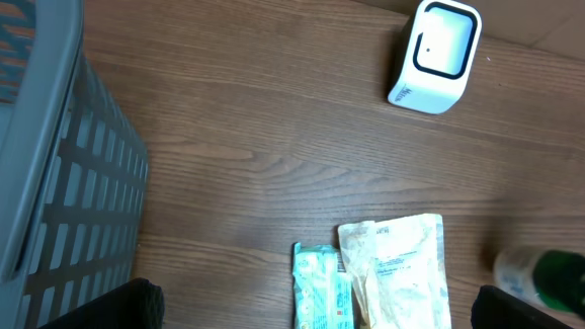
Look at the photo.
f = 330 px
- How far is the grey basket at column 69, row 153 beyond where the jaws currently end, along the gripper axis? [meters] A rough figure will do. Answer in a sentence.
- Along the gripper's pointing direction, the grey basket at column 69, row 153 lies ahead of the fingertips by 0.10 m.
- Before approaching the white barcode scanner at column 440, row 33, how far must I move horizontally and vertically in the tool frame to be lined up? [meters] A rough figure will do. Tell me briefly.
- It's 0.16 m right and 0.06 m up.
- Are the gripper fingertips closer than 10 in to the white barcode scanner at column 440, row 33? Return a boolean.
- false
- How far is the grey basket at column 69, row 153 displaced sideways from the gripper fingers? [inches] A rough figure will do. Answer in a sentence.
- The side-to-side move that centers the gripper on the grey basket at column 69, row 153 is 5 in left.
